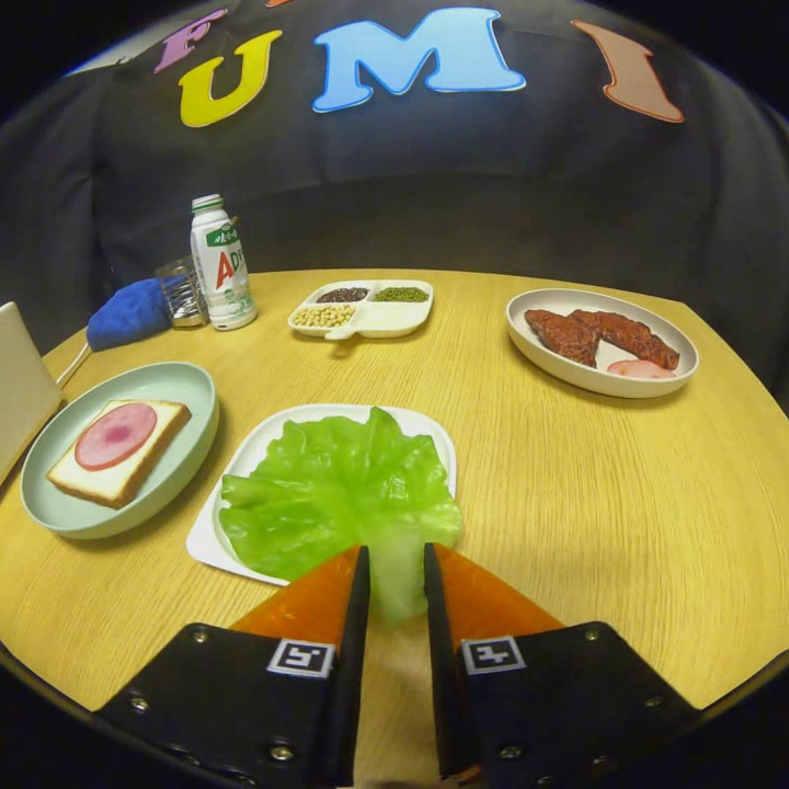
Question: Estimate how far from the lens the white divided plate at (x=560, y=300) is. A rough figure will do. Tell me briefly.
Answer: Estimated at 39 cm.

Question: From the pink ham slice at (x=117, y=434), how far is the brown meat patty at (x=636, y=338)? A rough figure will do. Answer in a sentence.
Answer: It's about 48 cm.

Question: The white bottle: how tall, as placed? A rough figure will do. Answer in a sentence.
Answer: It stands 20 cm high.

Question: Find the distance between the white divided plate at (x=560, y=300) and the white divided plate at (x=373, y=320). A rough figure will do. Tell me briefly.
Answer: Just about 23 cm.

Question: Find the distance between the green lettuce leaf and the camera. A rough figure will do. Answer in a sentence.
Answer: It's about 18 cm away.

